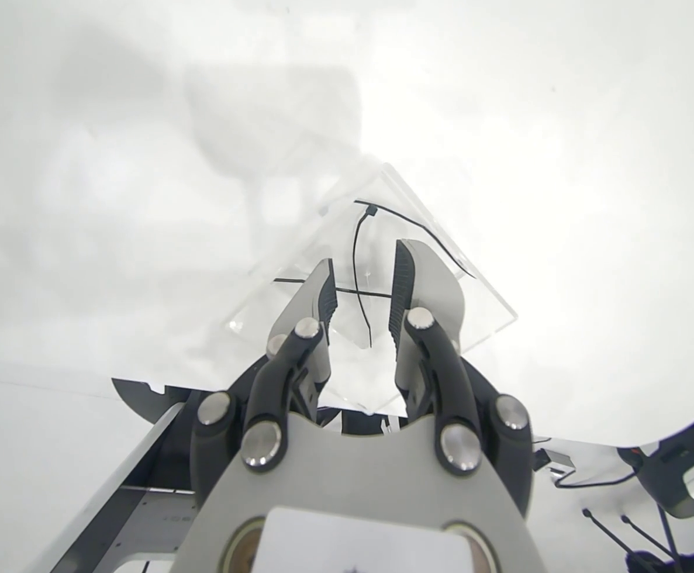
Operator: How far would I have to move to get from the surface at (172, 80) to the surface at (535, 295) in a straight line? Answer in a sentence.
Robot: distance from the surface at (172, 80) to the surface at (535, 295) is roughly 22 centimeters
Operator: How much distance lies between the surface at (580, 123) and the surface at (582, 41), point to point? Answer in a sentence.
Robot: The actual distance between the surface at (580, 123) and the surface at (582, 41) is close to 3 centimeters.
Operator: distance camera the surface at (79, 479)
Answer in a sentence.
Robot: From the viewpoint of this photo, the surface at (79, 479) is 154 centimeters away.
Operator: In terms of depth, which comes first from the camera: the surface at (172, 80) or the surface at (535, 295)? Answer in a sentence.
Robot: Of the surface at (172, 80) and the surface at (535, 295), the lower depth value goes to the surface at (172, 80).
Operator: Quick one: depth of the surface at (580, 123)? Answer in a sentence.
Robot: The surface at (580, 123) is at a depth of 11 centimeters.
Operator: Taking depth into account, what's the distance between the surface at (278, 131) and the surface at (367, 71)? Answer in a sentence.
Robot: The distance separating the surface at (278, 131) and the surface at (367, 71) is roughly 5 centimeters.
